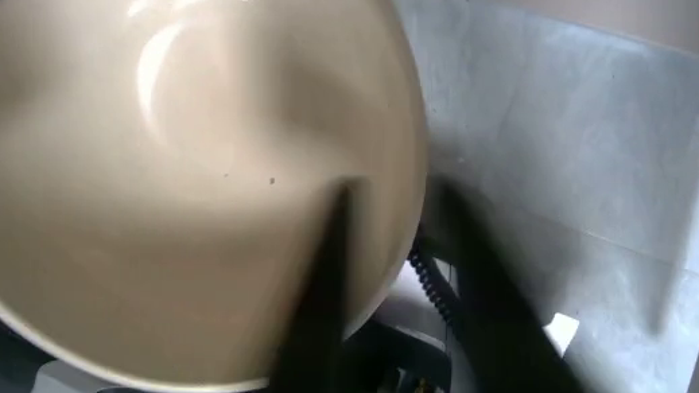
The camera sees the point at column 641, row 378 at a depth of 64 cm.
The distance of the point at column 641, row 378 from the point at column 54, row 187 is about 77 cm.
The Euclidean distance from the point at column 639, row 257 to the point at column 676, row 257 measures 5 cm.
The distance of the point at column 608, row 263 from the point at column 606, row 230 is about 5 cm.
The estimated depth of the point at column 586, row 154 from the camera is 61 cm.
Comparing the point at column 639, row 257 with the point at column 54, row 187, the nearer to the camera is the point at column 54, row 187.
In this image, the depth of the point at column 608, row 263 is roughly 63 cm.
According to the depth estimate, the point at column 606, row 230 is 62 cm from the camera.
